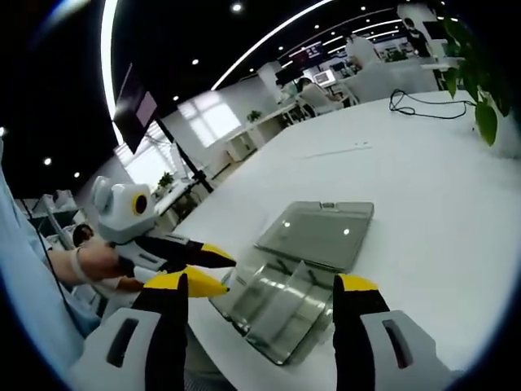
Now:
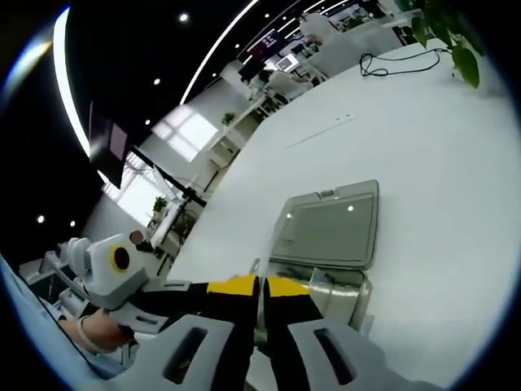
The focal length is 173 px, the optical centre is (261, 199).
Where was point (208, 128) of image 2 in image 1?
[232, 120]
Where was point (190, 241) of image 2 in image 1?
[187, 221]
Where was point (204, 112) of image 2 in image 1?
[232, 103]
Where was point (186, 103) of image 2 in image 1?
[216, 90]
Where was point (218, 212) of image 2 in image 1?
[222, 200]
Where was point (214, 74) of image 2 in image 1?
[251, 69]
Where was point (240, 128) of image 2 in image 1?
[263, 128]
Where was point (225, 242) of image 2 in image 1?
[223, 228]
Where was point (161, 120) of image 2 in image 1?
[189, 100]
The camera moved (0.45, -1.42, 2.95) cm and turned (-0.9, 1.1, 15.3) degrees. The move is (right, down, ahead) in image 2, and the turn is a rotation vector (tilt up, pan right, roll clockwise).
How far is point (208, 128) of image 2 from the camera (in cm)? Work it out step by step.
In image 1: (232, 120)
Lens distortion: too large to triangulate
Depth ≈ 498.9 cm
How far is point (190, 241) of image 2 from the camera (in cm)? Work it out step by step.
In image 1: (187, 221)
Lens distortion: too large to triangulate
Depth ≈ 70.3 cm
